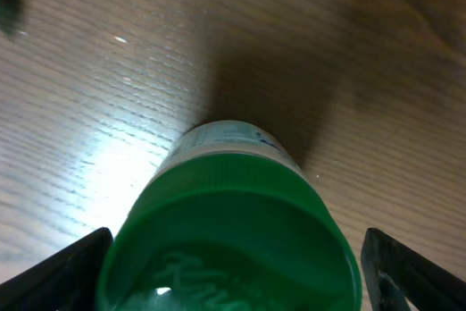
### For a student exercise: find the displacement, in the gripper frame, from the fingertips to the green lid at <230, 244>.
0.1 cm left / 2.1 cm up / 1.8 cm back

